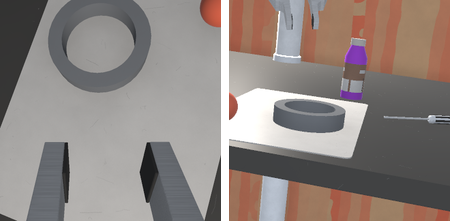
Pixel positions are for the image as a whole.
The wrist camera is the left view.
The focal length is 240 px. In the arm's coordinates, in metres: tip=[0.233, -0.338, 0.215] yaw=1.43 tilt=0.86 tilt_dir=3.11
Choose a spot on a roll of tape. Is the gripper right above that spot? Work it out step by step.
Roll of tape: pixel (92, 9)
Going straight down, the gripper lands at: (111, 152)
Offset right in the image ≈ -0.018 m
Offset up in the image ≈ 0.153 m
Image right, in the arm's axes = (cos(yaw), sin(yaw)) = (cos(1.43), sin(1.43)) = (0.140, 0.990)
Image up, in the arm's axes = (-sin(yaw), cos(yaw)) = (-0.990, 0.140)
Move = offset right × image right + offset up × image up = -0.018 × (0.140, 0.990) + 0.153 × (-0.990, 0.140) = (-0.154, 0.004) m
Target = tip + move = (0.233, -0.338) + (-0.154, 0.004) = (0.079, -0.334) m
Distance to move = √((-0.154)² + 0.004²) = 0.154 m
Lined up (within 0.02 m)? 0.154 ≥ 0.02, so no
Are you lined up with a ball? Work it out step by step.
Ball: pixel (219, 8)
Going straight down, the gripper lands at: (111, 152)
Offset right in the image ≈ 0.103 m
Offset up in the image ≈ 0.131 m
Image right, in the arm's axes = (cos(yaw), sin(yaw)) = (cos(1.43), sin(1.43)) = (0.140, 0.990)
Image up, in the arm's axes = (-sin(yaw), cos(yaw)) = (-0.990, 0.140)
Move = offset right × image right + offset up × image up = 0.103 × (0.140, 0.990) + 0.131 × (-0.990, 0.140) = (-0.115, 0.120) m
Target = tip + move = (0.233, -0.338) + (-0.115, 0.120) = (0.118, -0.218) m
Distance to move = √((-0.115)² + 0.120²) = 0.166 m
Lined up (within 0.02 m)? 0.166 ≥ 0.02, so no
